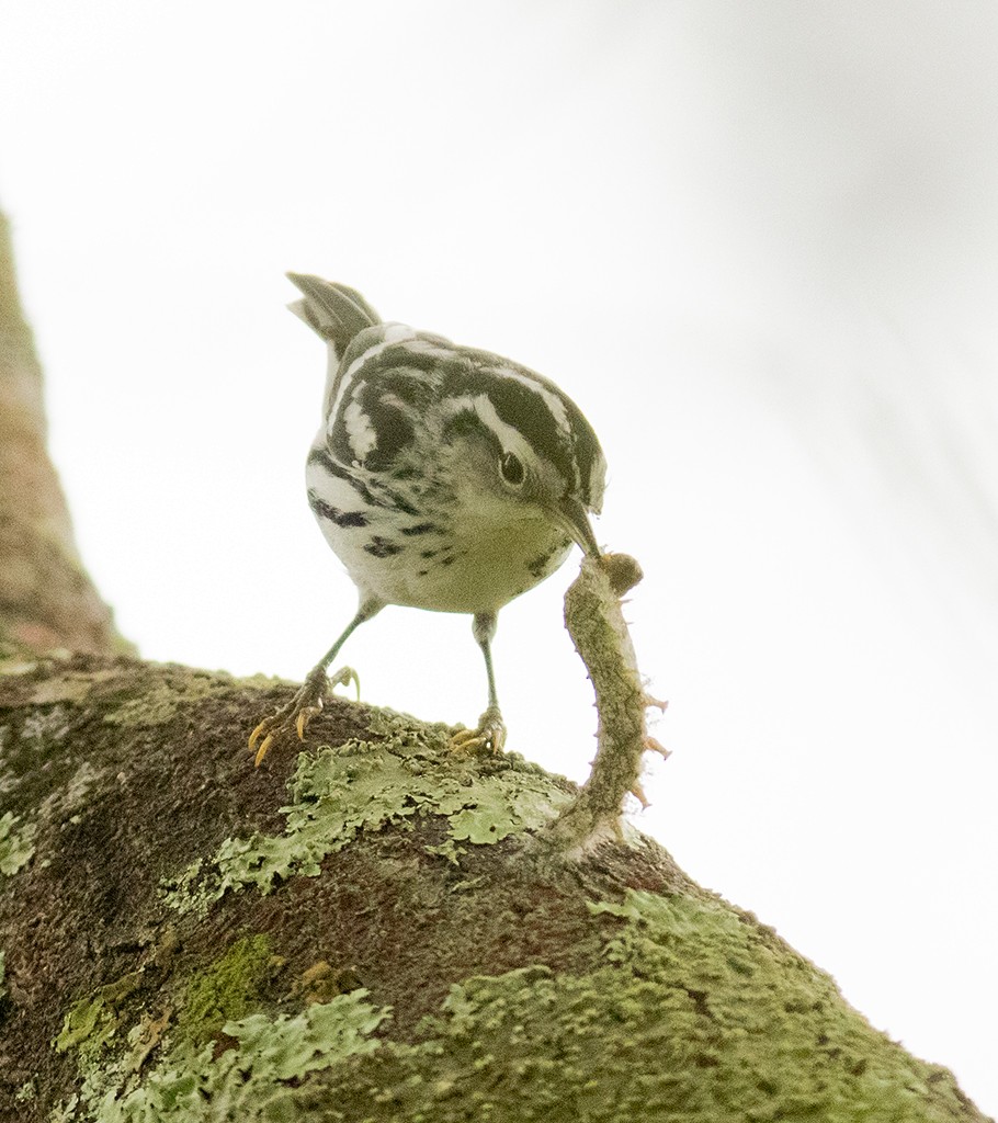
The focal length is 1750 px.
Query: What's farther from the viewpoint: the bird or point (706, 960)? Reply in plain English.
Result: Between the bird and point (706, 960), the more distant from the lens is the bird.
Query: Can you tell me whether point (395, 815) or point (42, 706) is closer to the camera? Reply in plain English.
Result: Between point (395, 815) and point (42, 706), the lens is nearest to point (395, 815).
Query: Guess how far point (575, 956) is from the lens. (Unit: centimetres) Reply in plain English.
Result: The camera is separated from point (575, 956) by 19.2 cm.
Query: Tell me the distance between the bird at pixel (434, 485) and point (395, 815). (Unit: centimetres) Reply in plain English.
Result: The 3D distance between the bird at pixel (434, 485) and point (395, 815) comes to 8.4 cm.
